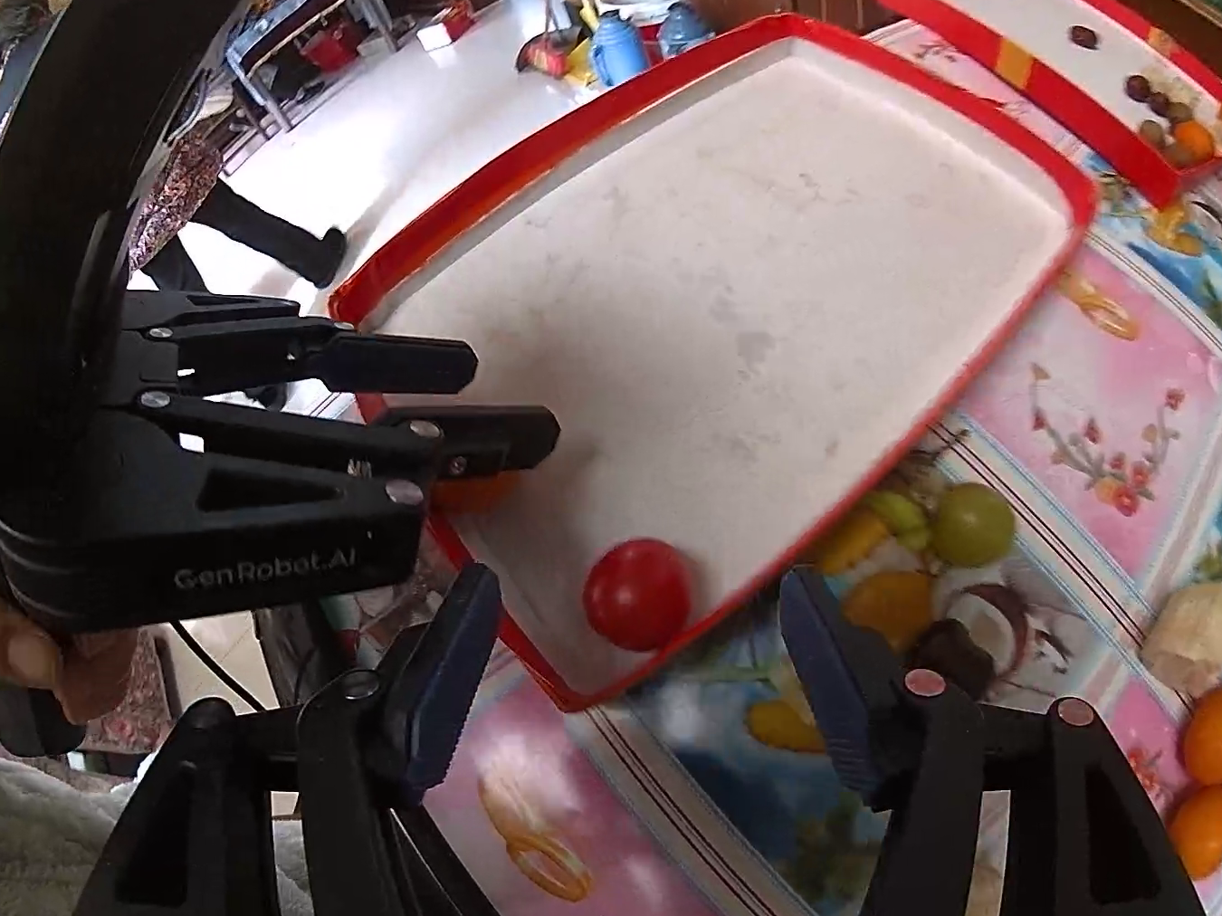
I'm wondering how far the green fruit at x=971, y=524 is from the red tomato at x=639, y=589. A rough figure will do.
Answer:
Roughly 98 mm
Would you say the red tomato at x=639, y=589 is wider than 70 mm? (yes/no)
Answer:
No
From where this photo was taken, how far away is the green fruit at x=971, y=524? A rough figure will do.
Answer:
Roughly 140 mm
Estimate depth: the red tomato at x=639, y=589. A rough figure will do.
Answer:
Roughly 145 mm
